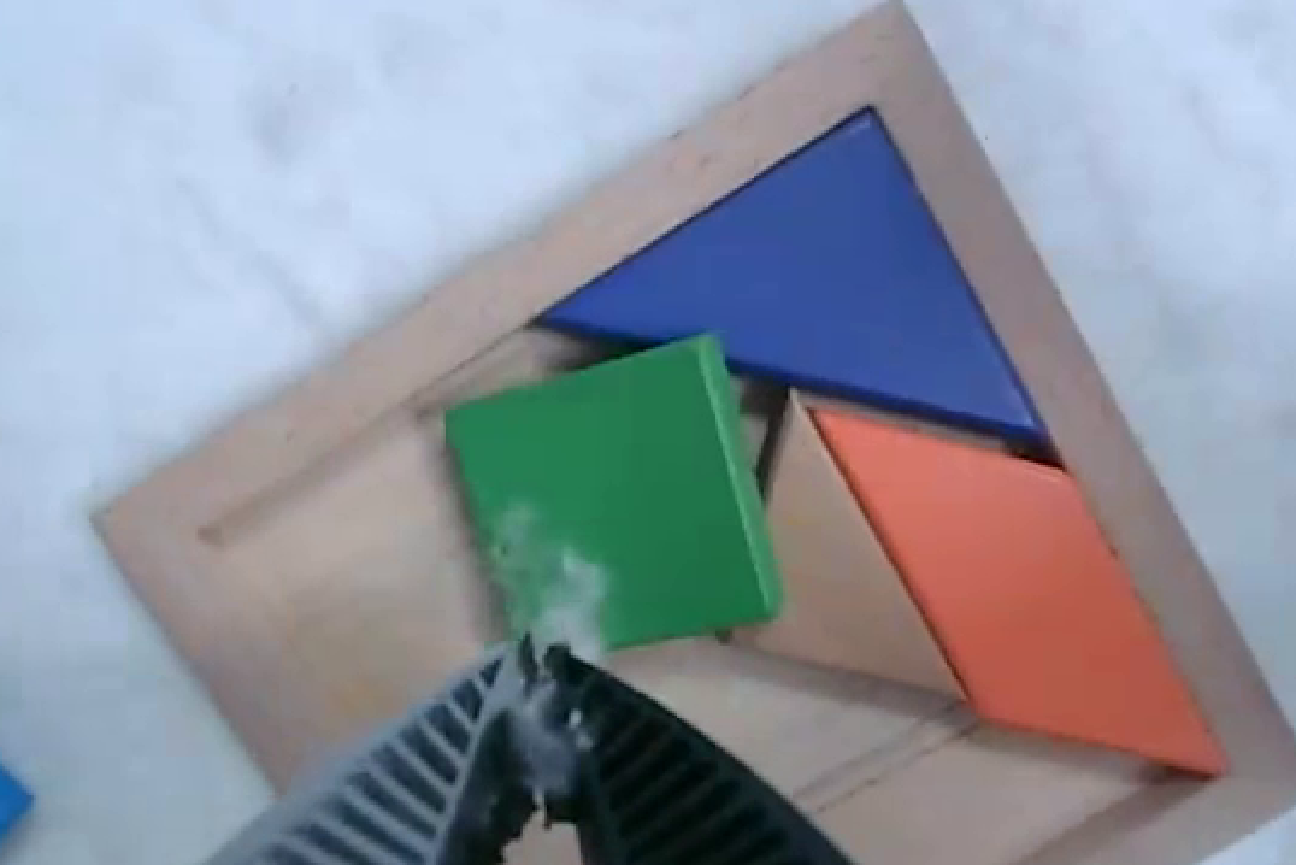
- If a waterline drawn on the image rose steadily from its bottom edge, which of the green square at pixel (x=617, y=516) or the large blue triangle at pixel (x=822, y=271) would it reach last?
- The large blue triangle.
- To push the green square at pixel (x=617, y=516) closer to the large blue triangle at pixel (x=822, y=271), which way in the camera image should the gripper shove it, left or right?
- Right.
- Does moving the large blue triangle at pixel (x=822, y=271) a short way to the left in the image take it farther from the green square at pixel (x=617, y=516)?
- No.
